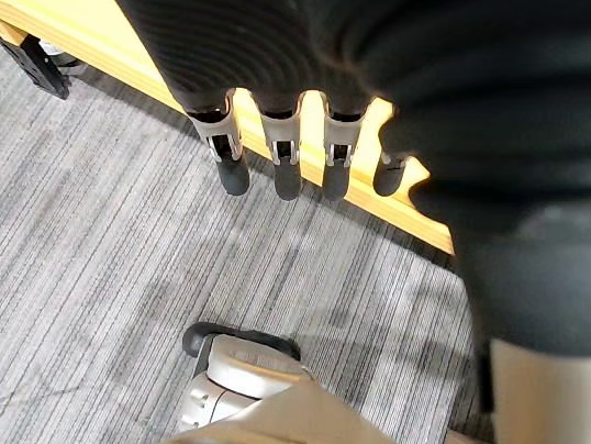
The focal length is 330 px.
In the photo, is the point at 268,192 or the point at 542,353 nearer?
the point at 542,353

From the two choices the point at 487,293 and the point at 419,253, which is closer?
the point at 487,293

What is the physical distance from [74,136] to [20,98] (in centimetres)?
11.1

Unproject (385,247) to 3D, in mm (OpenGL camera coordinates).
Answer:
(159, -46, -577)

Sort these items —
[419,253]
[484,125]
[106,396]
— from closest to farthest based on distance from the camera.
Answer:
[484,125] → [106,396] → [419,253]

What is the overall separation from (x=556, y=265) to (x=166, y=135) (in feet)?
1.983

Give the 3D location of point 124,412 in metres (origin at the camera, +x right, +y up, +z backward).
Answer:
(-0.245, -0.275, -0.472)

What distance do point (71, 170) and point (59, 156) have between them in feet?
0.103

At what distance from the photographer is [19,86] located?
1.907ft

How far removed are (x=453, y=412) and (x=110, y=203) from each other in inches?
25.88

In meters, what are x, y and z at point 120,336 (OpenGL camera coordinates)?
(-0.262, -0.173, -0.501)

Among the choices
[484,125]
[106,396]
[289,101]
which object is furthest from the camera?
[106,396]

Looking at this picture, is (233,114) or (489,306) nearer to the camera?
(489,306)

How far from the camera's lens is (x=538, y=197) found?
0.052m

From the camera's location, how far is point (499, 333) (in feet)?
0.221

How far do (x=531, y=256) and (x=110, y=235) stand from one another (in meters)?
0.584

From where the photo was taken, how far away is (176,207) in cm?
55.4

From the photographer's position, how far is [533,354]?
6.2 cm

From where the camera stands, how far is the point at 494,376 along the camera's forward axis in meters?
0.072

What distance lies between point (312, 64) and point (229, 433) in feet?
0.518

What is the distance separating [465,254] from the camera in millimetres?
67

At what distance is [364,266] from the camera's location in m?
0.565

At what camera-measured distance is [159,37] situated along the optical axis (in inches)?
2.99
